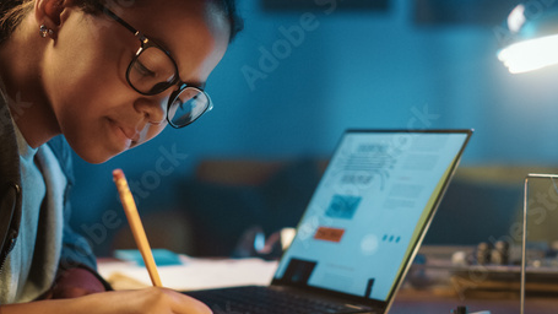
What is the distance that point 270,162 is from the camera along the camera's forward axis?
3344mm

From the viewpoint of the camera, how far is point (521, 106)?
366 cm

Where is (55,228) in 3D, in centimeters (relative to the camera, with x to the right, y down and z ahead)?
(-34, 11, 133)

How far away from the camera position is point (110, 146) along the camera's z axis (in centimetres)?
113

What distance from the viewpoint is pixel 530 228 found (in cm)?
254

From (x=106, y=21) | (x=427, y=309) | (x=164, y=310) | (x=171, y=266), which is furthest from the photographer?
(x=171, y=266)

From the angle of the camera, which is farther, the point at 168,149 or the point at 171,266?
the point at 168,149

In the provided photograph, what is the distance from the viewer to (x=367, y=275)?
1.22 metres

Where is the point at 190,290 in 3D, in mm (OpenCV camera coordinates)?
(-137, 205, 1357)

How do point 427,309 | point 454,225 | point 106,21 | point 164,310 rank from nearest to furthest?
1. point 164,310
2. point 106,21
3. point 427,309
4. point 454,225

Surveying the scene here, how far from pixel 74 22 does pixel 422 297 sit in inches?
27.4

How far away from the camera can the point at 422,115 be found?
364 cm

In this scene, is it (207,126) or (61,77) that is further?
(207,126)

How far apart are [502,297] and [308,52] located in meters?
2.30

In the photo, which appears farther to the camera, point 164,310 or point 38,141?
point 38,141

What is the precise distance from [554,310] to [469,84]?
2.44 metres

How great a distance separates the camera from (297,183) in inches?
129

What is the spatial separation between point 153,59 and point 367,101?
2624mm

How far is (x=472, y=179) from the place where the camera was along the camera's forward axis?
3151 millimetres

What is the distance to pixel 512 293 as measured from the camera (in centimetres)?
144

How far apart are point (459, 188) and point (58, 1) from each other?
2.23 meters

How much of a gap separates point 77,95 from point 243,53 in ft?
8.30

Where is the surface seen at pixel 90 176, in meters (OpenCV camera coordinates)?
(-0.77, 0.08, 3.55)
